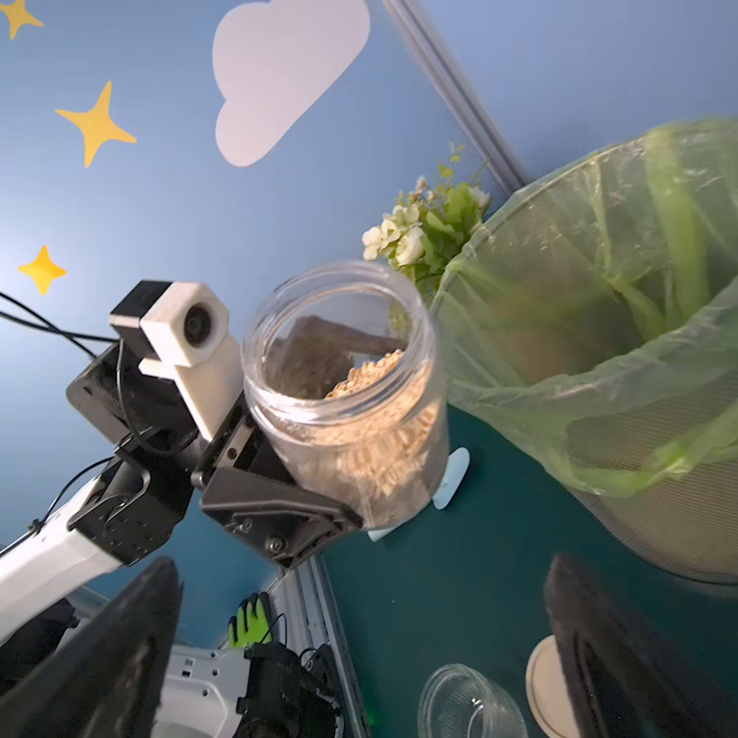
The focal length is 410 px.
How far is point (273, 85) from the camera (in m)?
0.617
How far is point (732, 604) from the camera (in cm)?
34.1
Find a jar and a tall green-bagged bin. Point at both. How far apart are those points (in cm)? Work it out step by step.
Jar: at (362, 447), depth ≈ 16.3 cm
Tall green-bagged bin: at (719, 480), depth ≈ 27.6 cm
Offset across the image ≈ 24.5 cm
Depth offset = 27.6 - 16.3 = 11.3 cm
Total distance = √(offset across the image² + depth offset²) = √(24.5² + 11.3²) = 27.0 cm
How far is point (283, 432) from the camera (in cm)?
16.5
